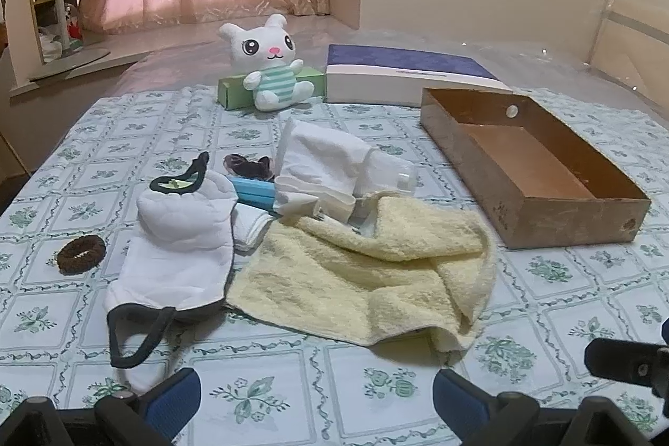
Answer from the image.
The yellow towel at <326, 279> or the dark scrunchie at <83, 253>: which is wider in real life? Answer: The yellow towel.
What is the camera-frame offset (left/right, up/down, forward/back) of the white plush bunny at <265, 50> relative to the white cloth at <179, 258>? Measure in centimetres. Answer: Right by 3.7 cm; up by 35.5 cm; forward by 22.6 cm.
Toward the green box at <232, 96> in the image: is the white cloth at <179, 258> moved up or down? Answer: Up.
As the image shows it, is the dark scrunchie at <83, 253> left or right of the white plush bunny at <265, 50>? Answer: Left.
